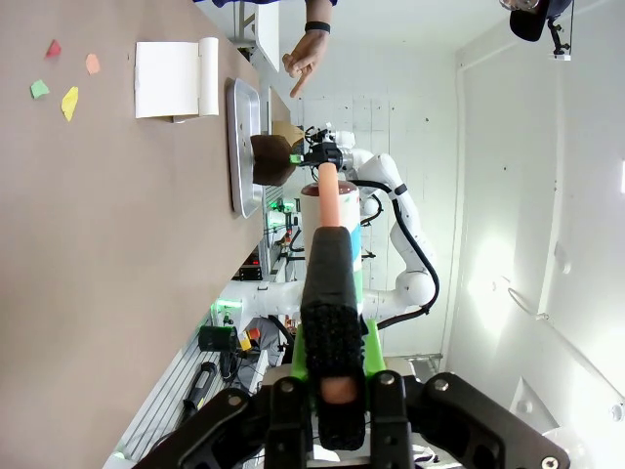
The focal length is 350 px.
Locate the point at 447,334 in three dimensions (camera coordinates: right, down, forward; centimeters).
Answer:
(181.0, 115.2, 466.5)

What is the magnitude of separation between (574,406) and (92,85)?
2.777m

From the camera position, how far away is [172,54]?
38.0 cm

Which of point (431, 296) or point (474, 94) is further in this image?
point (474, 94)

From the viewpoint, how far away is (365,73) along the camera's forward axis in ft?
12.992

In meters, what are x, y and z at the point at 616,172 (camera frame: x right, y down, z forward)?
(1.715, -0.464, 1.481)

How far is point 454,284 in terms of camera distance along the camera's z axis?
4.476 meters

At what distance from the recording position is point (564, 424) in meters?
1.874

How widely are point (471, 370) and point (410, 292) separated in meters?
3.384

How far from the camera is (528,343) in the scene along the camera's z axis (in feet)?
8.377

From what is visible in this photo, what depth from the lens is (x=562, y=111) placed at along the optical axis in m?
1.928

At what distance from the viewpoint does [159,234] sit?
46.6cm

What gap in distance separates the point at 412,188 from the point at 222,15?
9.744ft

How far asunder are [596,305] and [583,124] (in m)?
1.156

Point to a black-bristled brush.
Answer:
(330, 292)

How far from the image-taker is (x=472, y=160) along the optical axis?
3.723 m

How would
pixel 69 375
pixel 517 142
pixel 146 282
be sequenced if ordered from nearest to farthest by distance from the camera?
pixel 69 375 < pixel 146 282 < pixel 517 142

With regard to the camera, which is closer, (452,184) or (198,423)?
(198,423)
